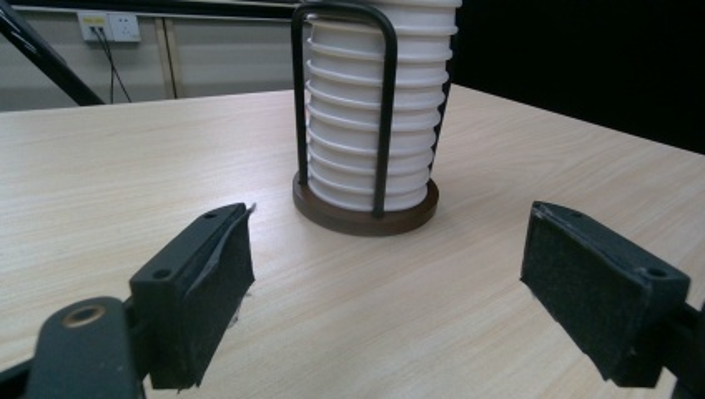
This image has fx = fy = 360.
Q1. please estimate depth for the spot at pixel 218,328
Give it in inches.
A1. Approx. 3.2 inches

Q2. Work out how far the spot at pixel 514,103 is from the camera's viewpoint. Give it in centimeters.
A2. Approx. 58.4 centimeters

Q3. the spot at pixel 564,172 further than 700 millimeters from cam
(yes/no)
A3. No

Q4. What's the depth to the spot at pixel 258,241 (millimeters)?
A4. Approx. 218 millimeters

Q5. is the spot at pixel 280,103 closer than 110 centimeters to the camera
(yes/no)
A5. Yes

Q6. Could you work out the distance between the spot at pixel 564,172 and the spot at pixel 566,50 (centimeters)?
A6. Approx. 53.4 centimeters

